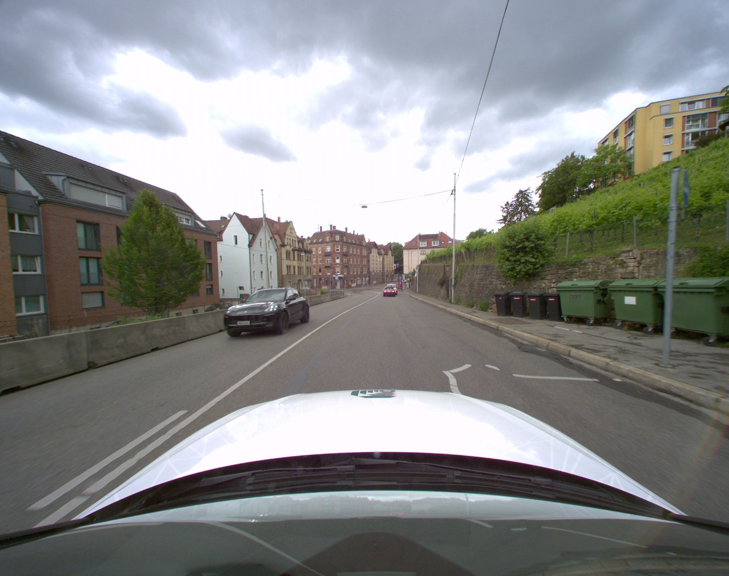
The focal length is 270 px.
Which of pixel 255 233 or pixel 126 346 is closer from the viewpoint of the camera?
pixel 126 346

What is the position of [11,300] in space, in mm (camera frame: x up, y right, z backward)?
(-909, -22751, -17348)

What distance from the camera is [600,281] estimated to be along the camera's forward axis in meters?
8.56

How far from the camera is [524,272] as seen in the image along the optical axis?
11.6 m

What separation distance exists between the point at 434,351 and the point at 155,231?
1482 cm

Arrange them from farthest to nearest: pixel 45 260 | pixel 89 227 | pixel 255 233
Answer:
pixel 255 233 > pixel 89 227 > pixel 45 260

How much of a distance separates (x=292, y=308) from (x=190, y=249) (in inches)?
328

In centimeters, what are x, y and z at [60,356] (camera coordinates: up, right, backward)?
(-137, -615, -543)

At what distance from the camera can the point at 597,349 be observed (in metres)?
5.99

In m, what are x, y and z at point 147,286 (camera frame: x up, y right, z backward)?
(0.01, -10.41, -12.81)

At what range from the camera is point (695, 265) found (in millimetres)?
7033

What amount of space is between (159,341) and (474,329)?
10027 millimetres

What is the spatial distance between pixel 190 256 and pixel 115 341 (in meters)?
9.27

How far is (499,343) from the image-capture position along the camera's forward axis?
7.55 metres

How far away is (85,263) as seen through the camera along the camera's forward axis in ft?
71.2

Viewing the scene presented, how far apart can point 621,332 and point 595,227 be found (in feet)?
17.4

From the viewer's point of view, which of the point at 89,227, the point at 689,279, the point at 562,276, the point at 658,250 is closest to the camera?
the point at 689,279

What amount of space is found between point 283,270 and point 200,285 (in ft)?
146

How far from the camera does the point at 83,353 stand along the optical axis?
584cm

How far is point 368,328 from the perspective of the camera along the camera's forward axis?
32.9 feet

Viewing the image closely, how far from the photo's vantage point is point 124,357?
6.61m

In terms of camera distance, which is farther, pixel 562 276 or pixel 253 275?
pixel 253 275

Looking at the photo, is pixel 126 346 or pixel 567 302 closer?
pixel 126 346
